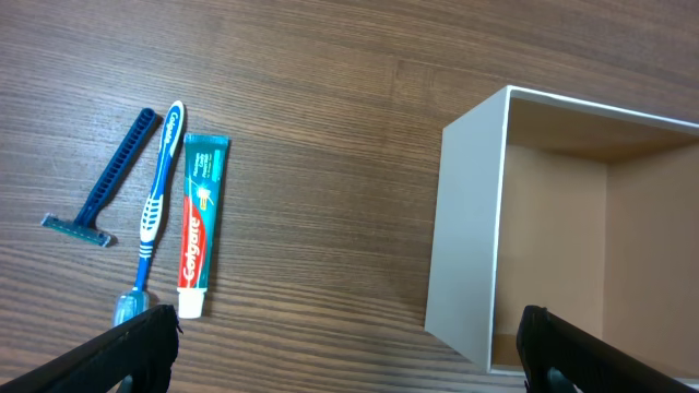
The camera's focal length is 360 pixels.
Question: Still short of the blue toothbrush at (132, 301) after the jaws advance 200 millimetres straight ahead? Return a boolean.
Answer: False

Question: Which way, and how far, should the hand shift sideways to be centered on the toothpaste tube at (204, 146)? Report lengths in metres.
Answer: Left 0.117 metres

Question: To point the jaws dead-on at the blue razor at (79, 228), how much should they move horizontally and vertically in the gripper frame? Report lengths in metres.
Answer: Left 0.198 metres, down 0.062 metres

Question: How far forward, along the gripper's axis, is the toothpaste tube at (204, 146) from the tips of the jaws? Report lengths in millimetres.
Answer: 205 millimetres

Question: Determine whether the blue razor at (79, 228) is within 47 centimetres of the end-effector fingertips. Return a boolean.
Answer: True

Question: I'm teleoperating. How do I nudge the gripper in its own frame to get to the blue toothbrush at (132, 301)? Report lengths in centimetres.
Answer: Left 16.0 centimetres, down 11.2 centimetres, forward 12.9 centimetres

